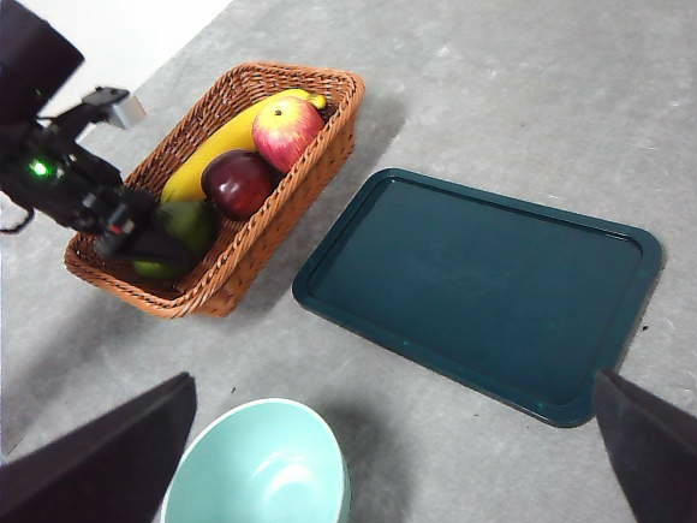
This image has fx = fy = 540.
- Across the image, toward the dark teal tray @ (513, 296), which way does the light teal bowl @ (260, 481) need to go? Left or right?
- right
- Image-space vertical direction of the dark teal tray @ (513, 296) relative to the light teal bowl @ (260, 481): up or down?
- up
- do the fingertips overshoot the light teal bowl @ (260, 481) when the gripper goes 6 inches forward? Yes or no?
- no
